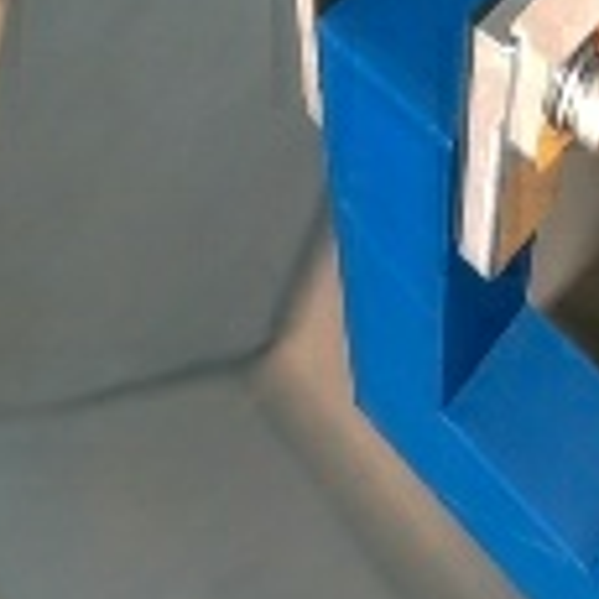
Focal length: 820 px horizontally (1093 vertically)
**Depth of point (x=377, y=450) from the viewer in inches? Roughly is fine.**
approx. 20 inches

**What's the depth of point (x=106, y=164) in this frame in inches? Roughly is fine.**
approx. 19 inches

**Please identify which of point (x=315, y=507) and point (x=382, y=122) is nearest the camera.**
point (x=382, y=122)

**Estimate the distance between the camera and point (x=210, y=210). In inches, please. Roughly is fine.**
approx. 20 inches

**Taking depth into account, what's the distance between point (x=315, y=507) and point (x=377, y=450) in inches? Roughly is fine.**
approx. 2 inches

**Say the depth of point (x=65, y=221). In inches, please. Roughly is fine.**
approx. 20 inches

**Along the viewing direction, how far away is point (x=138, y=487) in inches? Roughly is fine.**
approx. 21 inches

